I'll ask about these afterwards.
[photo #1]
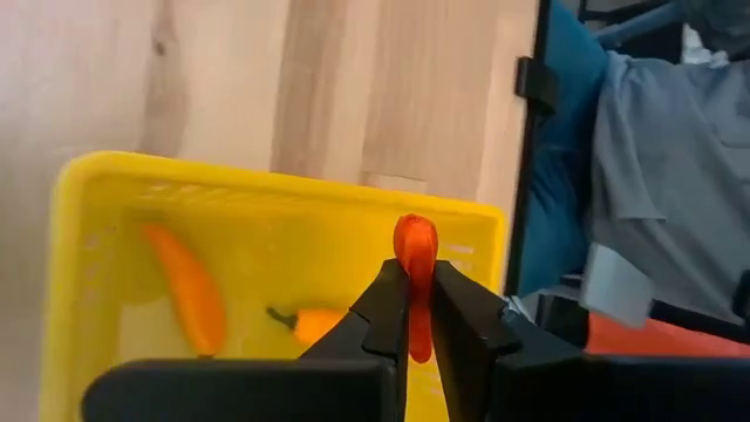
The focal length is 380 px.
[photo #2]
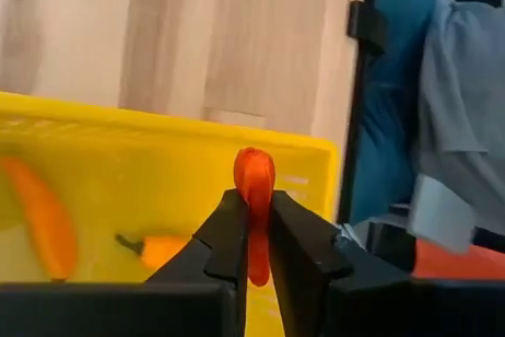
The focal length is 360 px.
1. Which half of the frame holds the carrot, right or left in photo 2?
left
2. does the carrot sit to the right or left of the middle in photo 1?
left
